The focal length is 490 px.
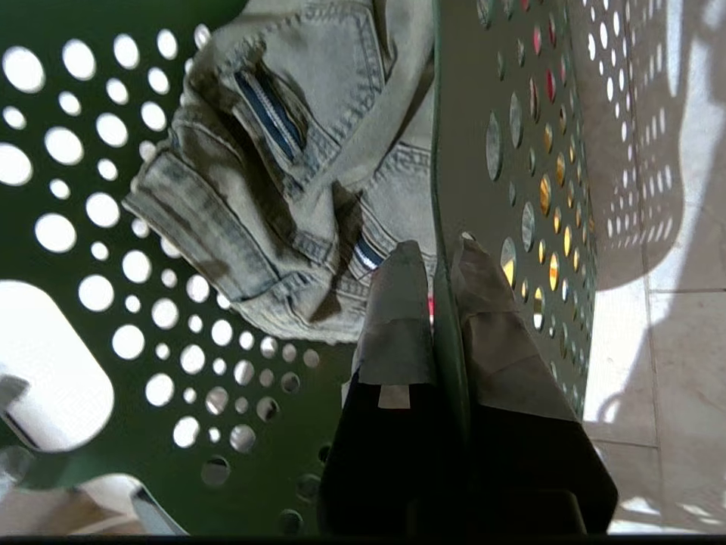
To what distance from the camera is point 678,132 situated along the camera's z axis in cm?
34.2

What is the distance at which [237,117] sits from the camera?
1.095 ft

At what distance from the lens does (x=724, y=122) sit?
326mm

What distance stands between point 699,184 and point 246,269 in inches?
13.39

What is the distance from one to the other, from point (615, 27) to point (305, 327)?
305mm

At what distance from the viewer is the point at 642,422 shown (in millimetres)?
484

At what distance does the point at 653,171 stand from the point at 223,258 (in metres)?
0.326

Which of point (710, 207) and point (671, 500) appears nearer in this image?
point (710, 207)

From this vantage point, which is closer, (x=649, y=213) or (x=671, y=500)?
(x=649, y=213)

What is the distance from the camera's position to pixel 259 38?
1.111 ft

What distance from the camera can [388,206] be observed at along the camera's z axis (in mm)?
344

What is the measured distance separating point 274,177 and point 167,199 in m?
0.072

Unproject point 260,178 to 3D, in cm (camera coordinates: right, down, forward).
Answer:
(-6.8, -6.3, 33.1)

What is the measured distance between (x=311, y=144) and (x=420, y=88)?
8.1 cm

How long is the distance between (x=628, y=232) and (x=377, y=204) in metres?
0.218

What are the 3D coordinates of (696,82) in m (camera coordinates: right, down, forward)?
(0.232, -0.132, 0.322)

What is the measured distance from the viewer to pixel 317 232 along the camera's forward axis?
0.337 m

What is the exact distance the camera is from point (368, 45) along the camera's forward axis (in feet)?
1.054

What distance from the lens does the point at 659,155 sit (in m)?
0.356

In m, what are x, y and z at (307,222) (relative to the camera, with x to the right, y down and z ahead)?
(-0.037, -0.034, 0.336)
